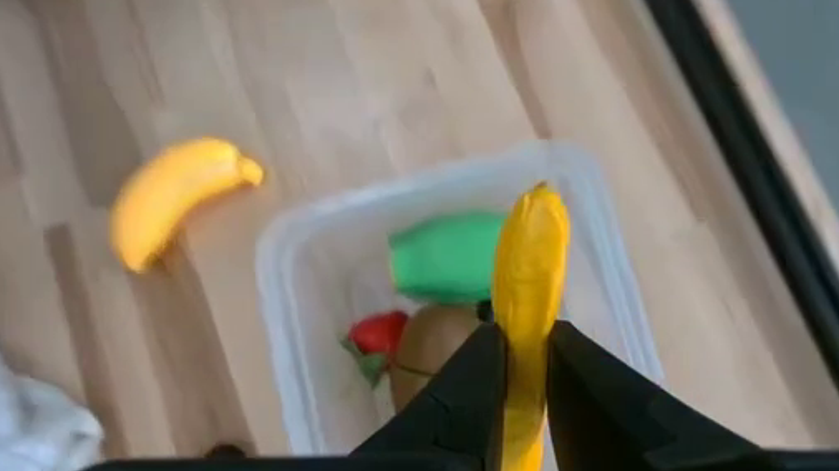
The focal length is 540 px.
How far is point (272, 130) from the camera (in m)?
0.336
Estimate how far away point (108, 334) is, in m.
0.323
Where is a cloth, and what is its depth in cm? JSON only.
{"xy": [20, 437], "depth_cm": 28.5}
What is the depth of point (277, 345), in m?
0.316
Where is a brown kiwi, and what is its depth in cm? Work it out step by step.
Position in the image: (440, 327)
Edge pixels: (391, 381), (458, 307)
Apparent span = sqrt((458 - 391)**2 + (381 - 307)**2) = 100 px
True span ~ 4.9 cm
Depth = focal length * true span / apparent span = 540 * 4.9 / 100 = 26.5 cm
